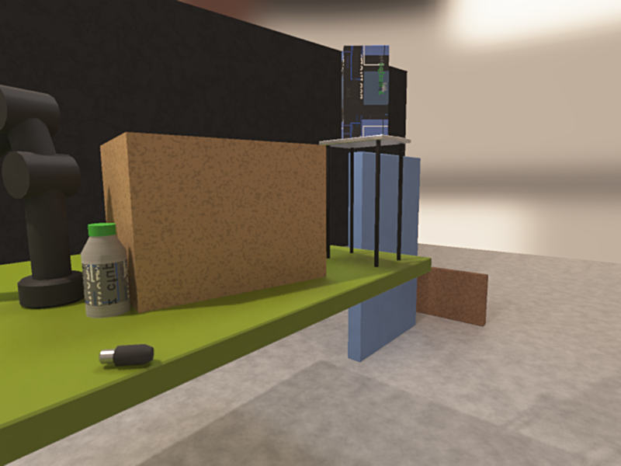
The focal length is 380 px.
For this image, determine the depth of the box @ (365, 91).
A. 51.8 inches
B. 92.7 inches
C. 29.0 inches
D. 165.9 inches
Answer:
C
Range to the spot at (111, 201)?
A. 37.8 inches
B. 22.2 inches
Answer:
B
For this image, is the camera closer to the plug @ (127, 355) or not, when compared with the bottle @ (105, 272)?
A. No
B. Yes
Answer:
B
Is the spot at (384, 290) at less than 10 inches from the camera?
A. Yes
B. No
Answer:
B
